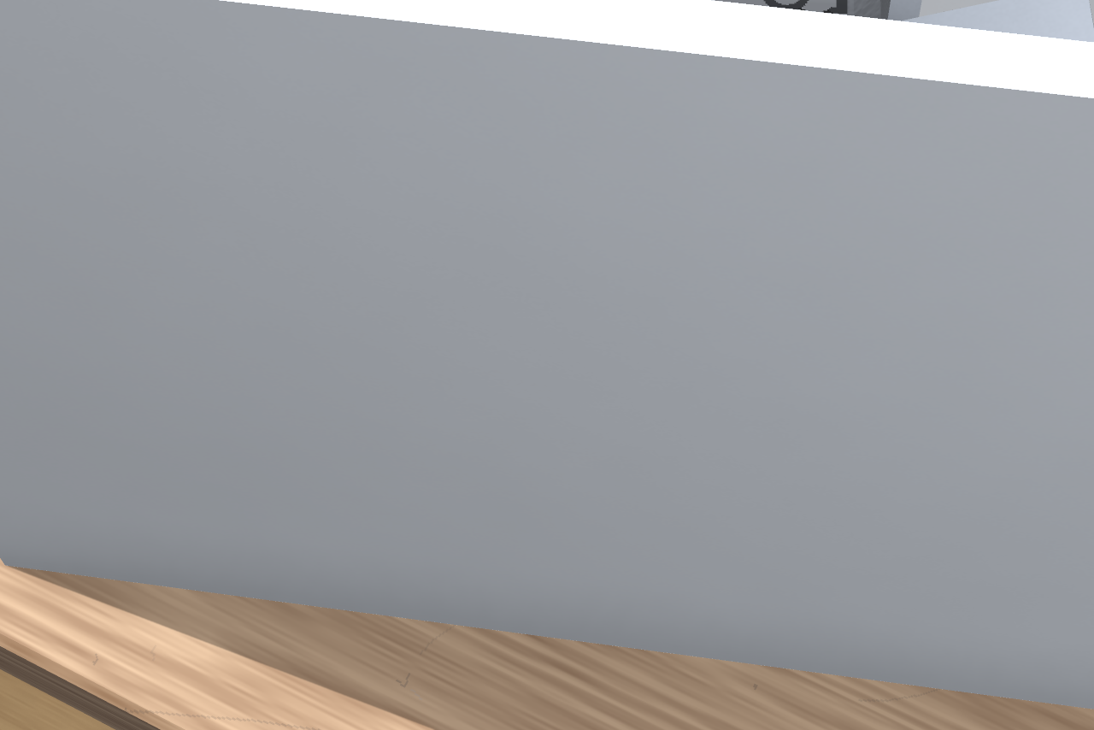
Depth to the spot at <1043, 577>, please. In centimetres, please. Digits only.
38.8
What depth does the camera see the spot at <379, 303> at? In centimetres, please. Digits only.
32.8
Distance, the spot at <139, 585> to the spot at <692, 288>? In centimetres, please. Digits only.
19.5
In terms of distance from the camera, does the spot at <822, 73> exceed the spot at <692, 288>? Reply YES or NO.
NO
Let me know the depth of the spot at <900, 14>. In centimetres, please. Digits only.
45.1
i need the depth for the spot at <1071, 445>
In centimetres, please. Digits only.
33.8
